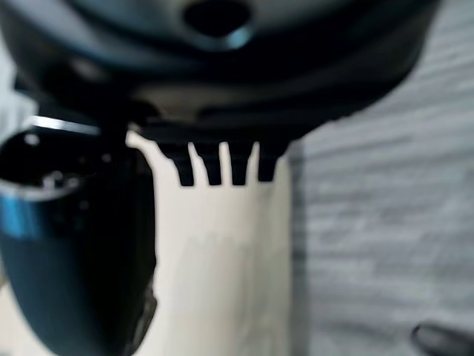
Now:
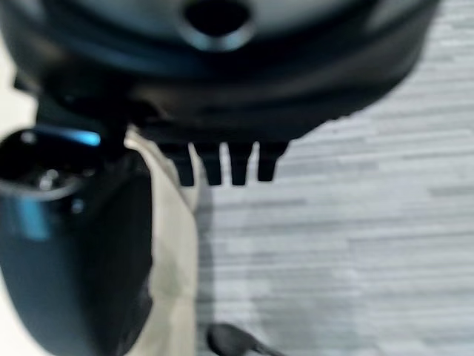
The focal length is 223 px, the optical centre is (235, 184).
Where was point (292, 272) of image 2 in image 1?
[394, 209]
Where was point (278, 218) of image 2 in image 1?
[375, 161]
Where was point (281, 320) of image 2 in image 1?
[384, 252]
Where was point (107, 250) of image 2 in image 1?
on the gripper
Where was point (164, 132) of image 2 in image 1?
on the gripper
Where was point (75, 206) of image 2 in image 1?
on the gripper
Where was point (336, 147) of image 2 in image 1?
[444, 81]
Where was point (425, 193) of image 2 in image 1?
out of view
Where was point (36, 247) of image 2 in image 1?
on the gripper
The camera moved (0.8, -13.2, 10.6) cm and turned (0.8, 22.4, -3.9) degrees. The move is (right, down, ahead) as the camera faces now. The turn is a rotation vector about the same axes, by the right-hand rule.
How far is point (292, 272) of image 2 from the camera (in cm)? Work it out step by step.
In image 1: (394, 209)
Lens distortion: small
Without the rotation = (394, 209) rotated by (-0.8, -22.4, 3.9) degrees = (285, 214)
Disparity in y = 214 - 272 = -58 px
Pixels from centre = 214 - 184 = 30 px
Depth = (focal length · move down - pixels from centre · move ahead) / disparity = (223 · (-13.2) - 30 · 10.6) / (-58) = (-2943.6 - 318) / (-58) = -3261.6 / (-58) = 56.2 cm
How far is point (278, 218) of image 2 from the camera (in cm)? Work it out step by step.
In image 1: (375, 161)
Lens distortion: small
Without the rotation = (375, 161) rotated by (-0.8, -22.4, 3.9) degrees = (274, 173)
Disparity in y = 173 - 218 = -45 px
Pixels from centre = 173 - 184 = -11 px
Depth = (focal length · move down - pixels from centre · move ahead) / disparity = (223 · (-13.2) - (-11) · 10.6) / (-45) = (-2943.6 - (-116.6)) / (-45) = -2827 / (-45) = 62.8 cm
